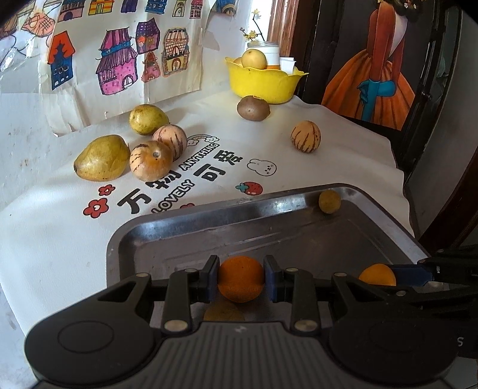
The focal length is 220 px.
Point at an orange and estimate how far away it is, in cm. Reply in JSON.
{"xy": [240, 278], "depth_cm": 13.3}
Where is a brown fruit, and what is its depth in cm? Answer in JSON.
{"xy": [253, 108], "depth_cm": 39.5}
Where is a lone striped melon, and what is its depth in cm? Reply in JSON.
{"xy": [305, 136], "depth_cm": 32.7}
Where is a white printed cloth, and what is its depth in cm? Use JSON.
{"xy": [344, 144], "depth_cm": 40.9}
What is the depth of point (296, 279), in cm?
9.4
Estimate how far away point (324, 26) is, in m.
0.578
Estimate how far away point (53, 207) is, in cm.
19.2
